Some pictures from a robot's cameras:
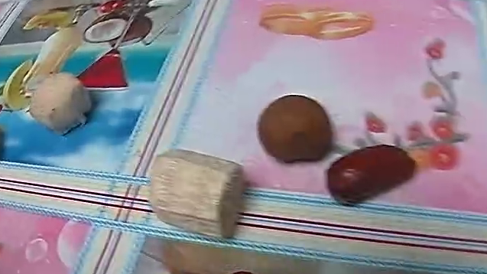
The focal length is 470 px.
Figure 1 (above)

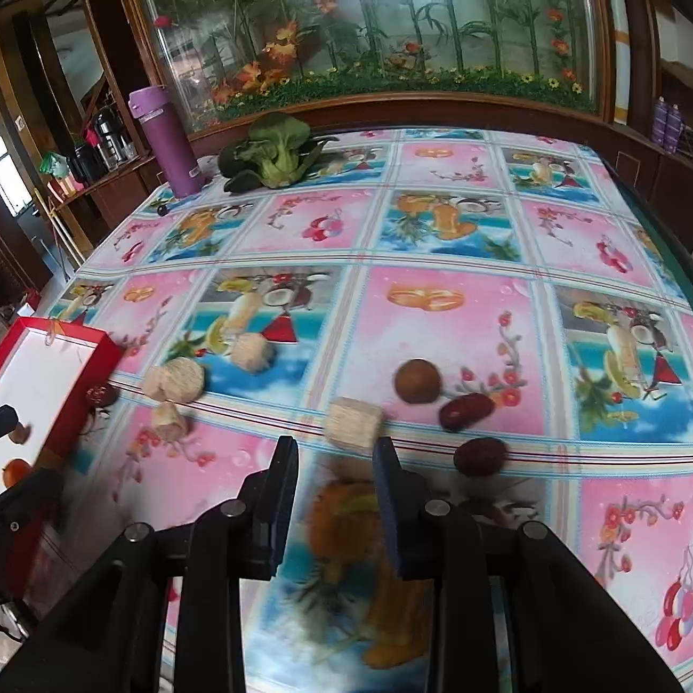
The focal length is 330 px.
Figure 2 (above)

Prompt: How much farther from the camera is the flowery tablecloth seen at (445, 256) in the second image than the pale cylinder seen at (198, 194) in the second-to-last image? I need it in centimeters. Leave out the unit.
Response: 10.1

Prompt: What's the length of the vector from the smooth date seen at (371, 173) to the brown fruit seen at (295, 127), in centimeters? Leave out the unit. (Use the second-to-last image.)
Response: 3.0

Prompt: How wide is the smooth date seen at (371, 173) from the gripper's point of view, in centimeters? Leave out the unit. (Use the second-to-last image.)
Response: 1.7

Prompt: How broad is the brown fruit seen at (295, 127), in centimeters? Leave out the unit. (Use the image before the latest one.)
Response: 2.7

